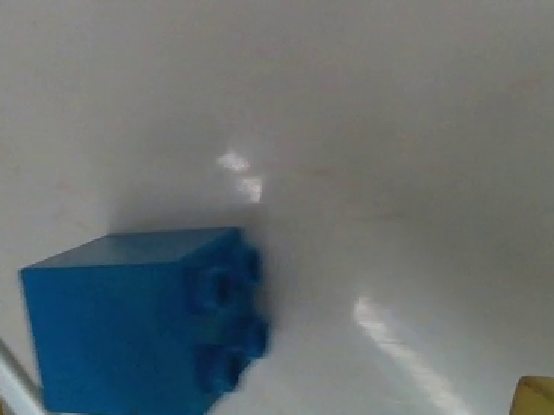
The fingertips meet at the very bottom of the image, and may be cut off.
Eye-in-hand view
The side of the gripper that the blue lego is on is the left.
Only counting the approach direction, the blue lego is forward of the fingertip plane by 2.0 cm.
